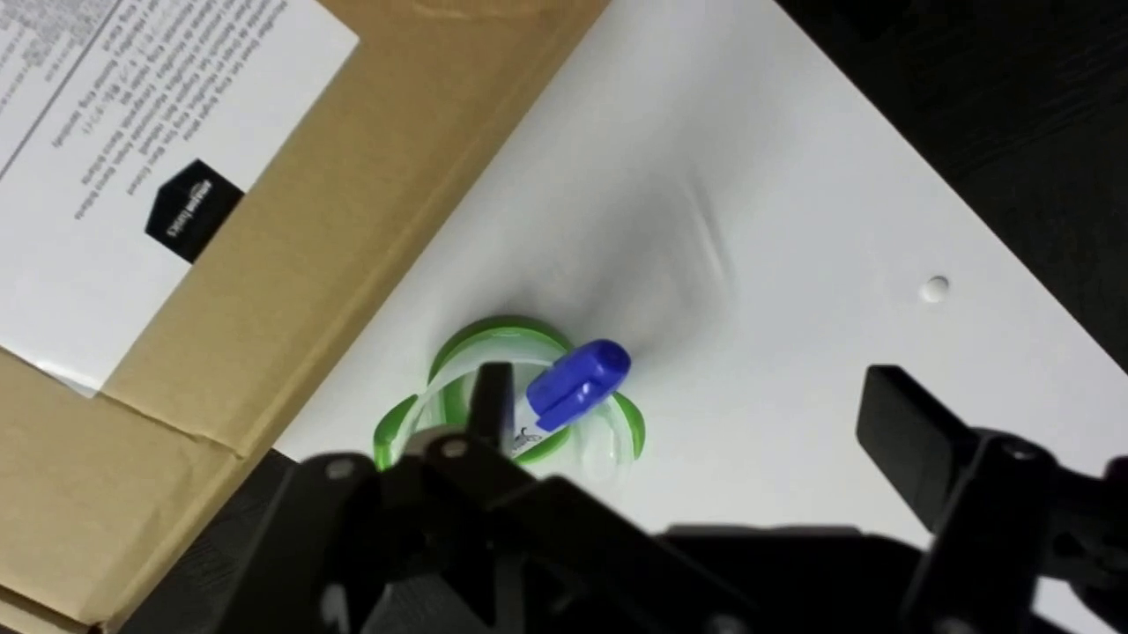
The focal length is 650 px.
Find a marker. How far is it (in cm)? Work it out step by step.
Pixel: (573, 388)
Edge pixels: (547, 370), (580, 417)
Size in the image = √((580 - 547)² + (417 - 370)²) = 57 px
True size ≈ 1.9 cm
Depth = focal length · true size / size in the image = 650 · 1.9 / 57 = 21.7 cm
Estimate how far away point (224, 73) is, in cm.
17.9
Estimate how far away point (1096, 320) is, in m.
1.070
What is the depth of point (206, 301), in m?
0.197
